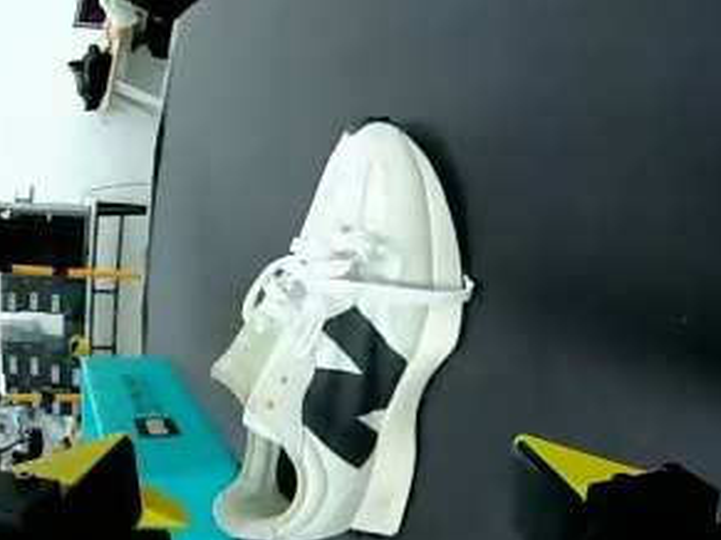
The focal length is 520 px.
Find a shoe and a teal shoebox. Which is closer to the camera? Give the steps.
Shoe: at (333, 360), depth ≈ 29.0 cm
Teal shoebox: at (135, 397), depth ≈ 72.2 cm
Compare the depths: 29.0 < 72.2
Closer: shoe
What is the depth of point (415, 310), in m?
0.284
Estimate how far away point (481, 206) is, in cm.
29.6
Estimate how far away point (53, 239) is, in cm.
249.4
